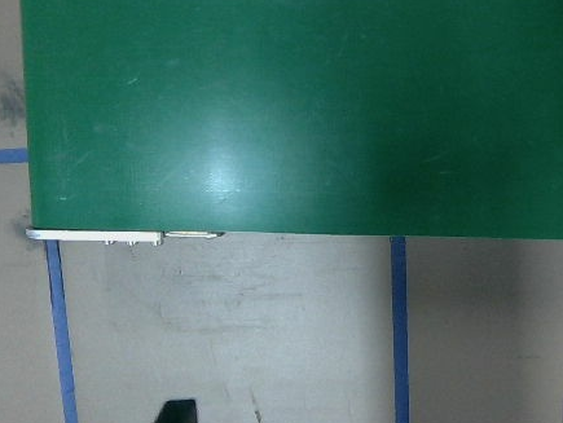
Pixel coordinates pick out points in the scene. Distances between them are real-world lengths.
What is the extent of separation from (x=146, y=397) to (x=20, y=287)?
0.120 metres

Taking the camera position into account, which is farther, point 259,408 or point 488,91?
point 259,408

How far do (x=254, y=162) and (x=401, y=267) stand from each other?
5.28 inches

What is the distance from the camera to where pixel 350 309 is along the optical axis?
41.3 cm

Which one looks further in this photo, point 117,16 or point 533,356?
point 533,356

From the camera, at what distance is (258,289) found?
1.379 ft

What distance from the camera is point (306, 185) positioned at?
13.21 inches

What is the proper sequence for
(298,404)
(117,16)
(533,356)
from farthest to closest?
(298,404) → (533,356) → (117,16)

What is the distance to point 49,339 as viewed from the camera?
0.448m

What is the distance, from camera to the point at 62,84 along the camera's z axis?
34.5cm

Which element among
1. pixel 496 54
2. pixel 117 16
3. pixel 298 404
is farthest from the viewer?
pixel 298 404

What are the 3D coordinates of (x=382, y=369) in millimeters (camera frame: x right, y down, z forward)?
(71, 110, 417)

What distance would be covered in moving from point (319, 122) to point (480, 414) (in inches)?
9.44

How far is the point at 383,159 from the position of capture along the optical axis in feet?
1.074

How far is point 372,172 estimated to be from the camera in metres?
0.329

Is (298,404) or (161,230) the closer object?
(161,230)

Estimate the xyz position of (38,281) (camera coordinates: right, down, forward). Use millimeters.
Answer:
(-172, 49, 442)

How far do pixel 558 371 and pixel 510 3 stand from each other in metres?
0.250

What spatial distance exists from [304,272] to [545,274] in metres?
0.163

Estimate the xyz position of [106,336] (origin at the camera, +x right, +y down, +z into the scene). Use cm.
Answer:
(-12.4, 8.9, 44.2)

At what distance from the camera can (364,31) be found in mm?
319

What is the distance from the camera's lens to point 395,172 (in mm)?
327
